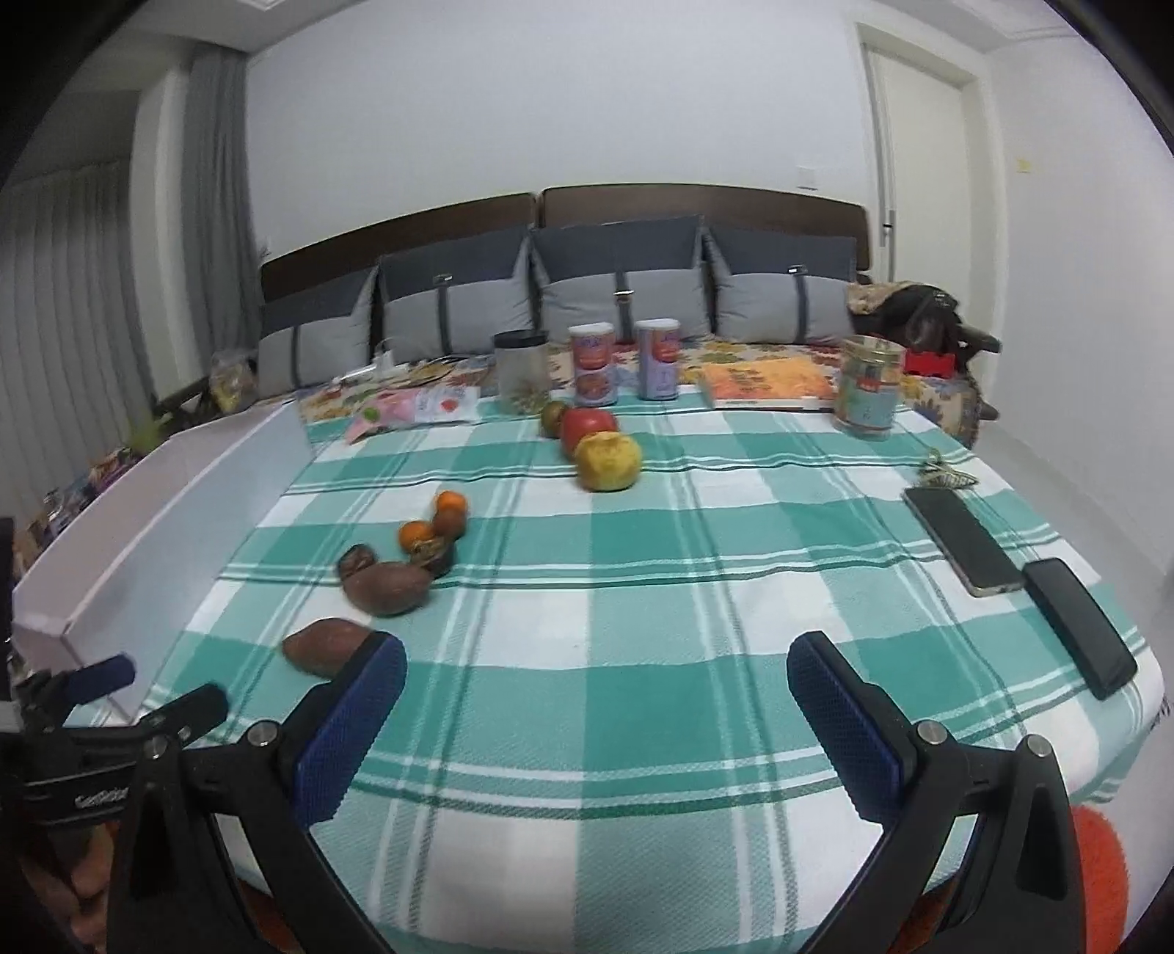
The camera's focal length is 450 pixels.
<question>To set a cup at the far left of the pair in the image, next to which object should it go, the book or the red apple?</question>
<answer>The red apple.</answer>
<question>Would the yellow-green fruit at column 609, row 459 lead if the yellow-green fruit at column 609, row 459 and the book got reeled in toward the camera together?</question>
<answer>Yes.</answer>
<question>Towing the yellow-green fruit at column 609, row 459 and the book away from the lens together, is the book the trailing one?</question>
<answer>No.</answer>
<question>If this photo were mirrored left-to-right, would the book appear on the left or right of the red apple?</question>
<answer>Left.</answer>
